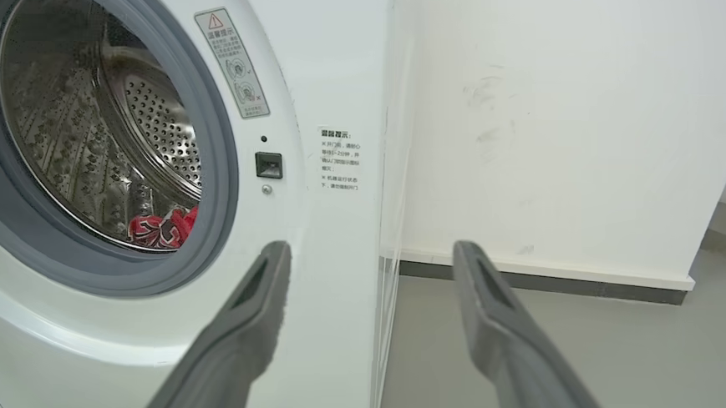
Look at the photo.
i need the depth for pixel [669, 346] It's roughly 83.1 cm from the lens.
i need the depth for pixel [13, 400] It's roughly 55.4 cm from the lens.
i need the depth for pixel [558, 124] It's roughly 87.4 cm from the lens.
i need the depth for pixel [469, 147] It's roughly 92.4 cm from the lens.
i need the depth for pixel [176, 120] It's roughly 77.6 cm from the lens.
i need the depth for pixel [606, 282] It's roughly 96.2 cm from the lens.
